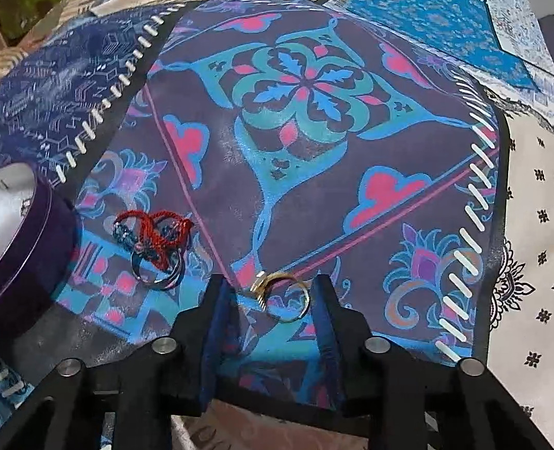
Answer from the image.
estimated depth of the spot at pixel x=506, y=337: 10.3 cm
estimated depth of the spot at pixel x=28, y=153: 14.7 cm
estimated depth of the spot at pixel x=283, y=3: 18.5 cm
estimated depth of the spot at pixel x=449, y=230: 12.1 cm
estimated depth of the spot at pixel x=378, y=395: 6.7 cm
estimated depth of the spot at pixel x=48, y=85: 16.8 cm
